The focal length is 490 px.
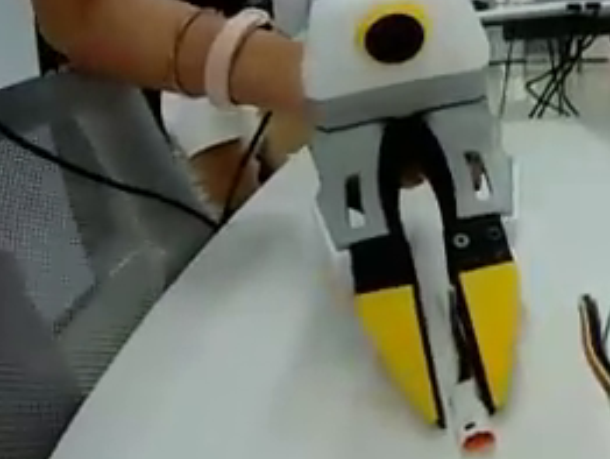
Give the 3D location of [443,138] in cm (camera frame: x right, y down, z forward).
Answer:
(5.6, -3.8, 19.7)

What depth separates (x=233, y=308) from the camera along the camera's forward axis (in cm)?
26.6

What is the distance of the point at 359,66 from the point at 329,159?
0.04m

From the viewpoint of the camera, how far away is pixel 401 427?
154 mm

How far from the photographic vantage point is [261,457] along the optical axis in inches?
6.24

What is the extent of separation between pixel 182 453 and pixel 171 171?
26.0cm

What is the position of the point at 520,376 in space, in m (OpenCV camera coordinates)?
(0.076, 0.053, 0.159)

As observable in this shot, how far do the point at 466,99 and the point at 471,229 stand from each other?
6.3 cm

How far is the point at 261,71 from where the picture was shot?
289 mm

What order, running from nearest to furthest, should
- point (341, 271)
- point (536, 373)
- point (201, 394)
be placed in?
1. point (536, 373)
2. point (201, 394)
3. point (341, 271)

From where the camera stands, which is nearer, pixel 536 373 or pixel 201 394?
pixel 536 373

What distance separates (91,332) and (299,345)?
137mm

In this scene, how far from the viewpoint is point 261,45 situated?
11.51 inches

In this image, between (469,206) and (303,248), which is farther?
(303,248)

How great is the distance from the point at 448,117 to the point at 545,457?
14.2 centimetres

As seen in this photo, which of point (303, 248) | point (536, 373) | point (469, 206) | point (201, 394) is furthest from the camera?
point (303, 248)

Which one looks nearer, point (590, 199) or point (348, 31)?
point (348, 31)

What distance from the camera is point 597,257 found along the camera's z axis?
222 millimetres

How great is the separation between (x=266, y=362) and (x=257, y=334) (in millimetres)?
26

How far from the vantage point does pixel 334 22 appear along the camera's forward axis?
178 millimetres

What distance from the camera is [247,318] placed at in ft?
0.83

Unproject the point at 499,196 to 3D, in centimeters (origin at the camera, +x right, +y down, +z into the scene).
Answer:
(7.3, -1.3, 17.7)

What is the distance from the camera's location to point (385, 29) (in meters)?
0.17
